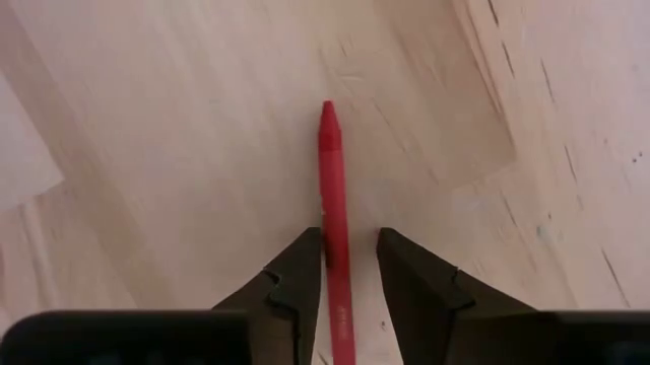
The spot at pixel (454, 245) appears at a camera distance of 100 millimetres.
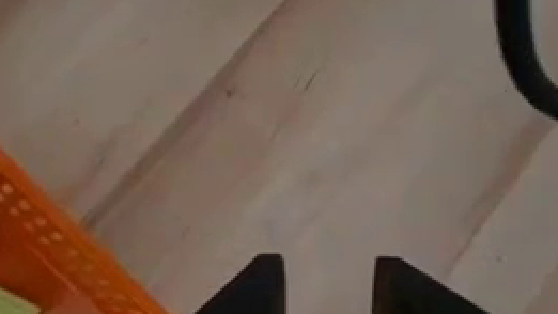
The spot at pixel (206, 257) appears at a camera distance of 276 millimetres.
